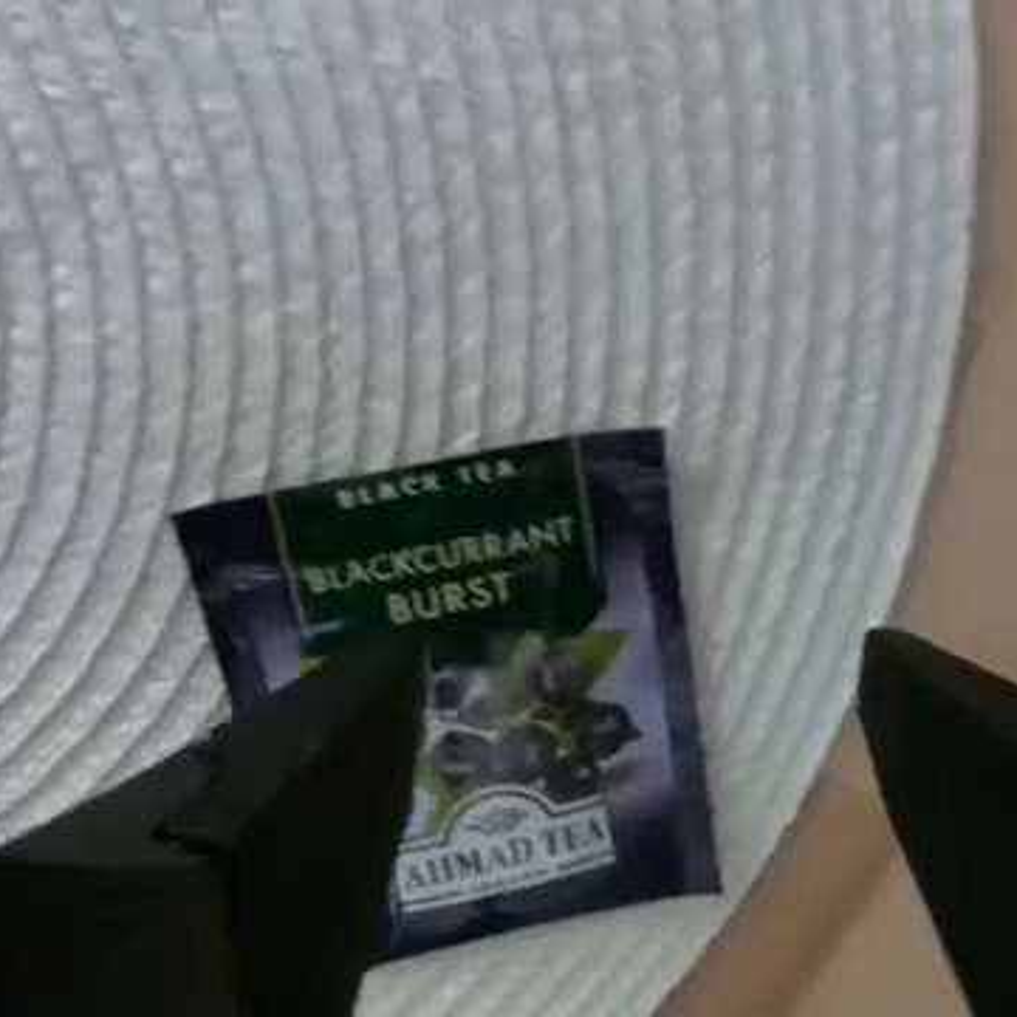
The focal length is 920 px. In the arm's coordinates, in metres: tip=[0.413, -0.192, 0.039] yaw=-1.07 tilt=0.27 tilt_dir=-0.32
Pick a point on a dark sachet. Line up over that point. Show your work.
Dark sachet: pixel (492, 552)
Going straight down, the gripper lands at: (614, 621)
Gap right in the image ≈ -0.017 m
Gap up in the image ≈ 0.010 m
Image right, in the arm's axes = (cos(yaw), sin(yaw)) = (cos(-1.07), sin(-1.07)) = (0.480, -0.877)
Image up, in the arm's axes = (-sin(yaw), cos(yaw)) = (0.877, 0.480)
Move = gap right * image right + gap up * image up = -0.017 * (0.480, -0.877) + 0.010 * (0.877, 0.480) = (0.001, 0.020) m
Goal = tip + move = (0.413, -0.192) + (0.001, 0.020) = (0.414, -0.172) m
Distance to move = sqrt(0.001^2 + 0.020^2) = 0.02002 m
Lined up already (within 0.02 m)? 0.02002 >= 0.02, so no
